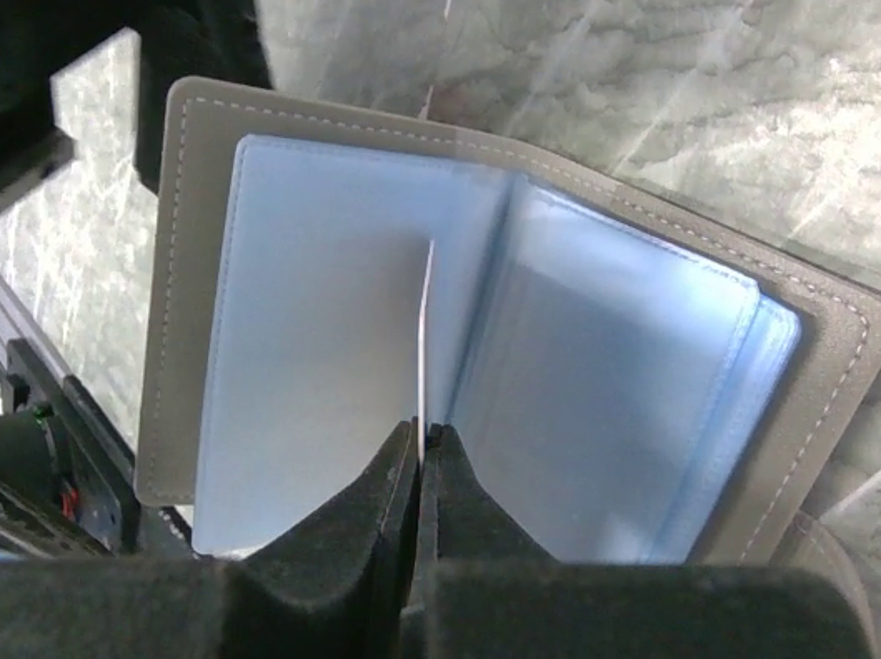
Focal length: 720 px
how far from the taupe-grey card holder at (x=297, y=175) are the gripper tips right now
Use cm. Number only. 6.0
